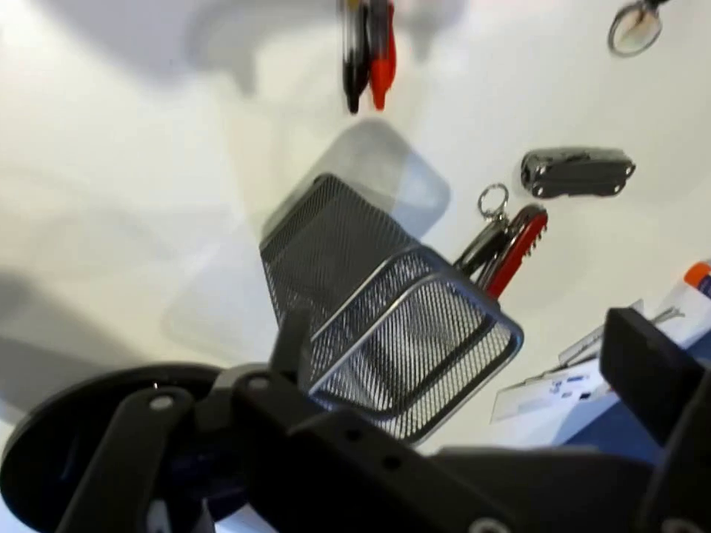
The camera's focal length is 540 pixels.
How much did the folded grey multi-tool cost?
Can't tell from the photo

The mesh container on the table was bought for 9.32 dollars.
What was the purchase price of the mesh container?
The mesh container was bought for 9.32 dollars.

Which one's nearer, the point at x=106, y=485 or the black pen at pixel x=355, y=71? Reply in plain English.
That's the point at x=106, y=485.

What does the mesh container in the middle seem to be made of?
Metal wire mesh

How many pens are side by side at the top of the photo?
There are two pens side by side at the top.

